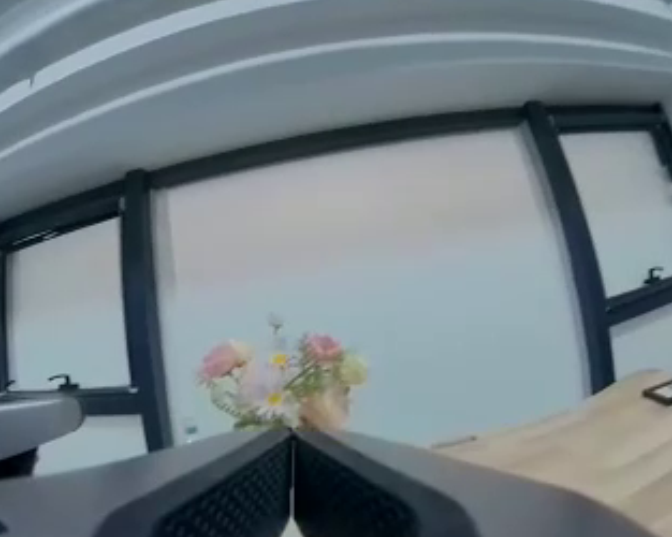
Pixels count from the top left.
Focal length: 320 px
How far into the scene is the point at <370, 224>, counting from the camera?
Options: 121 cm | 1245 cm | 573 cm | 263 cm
121 cm
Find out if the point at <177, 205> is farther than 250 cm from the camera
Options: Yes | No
No
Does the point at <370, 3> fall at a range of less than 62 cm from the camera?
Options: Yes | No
No
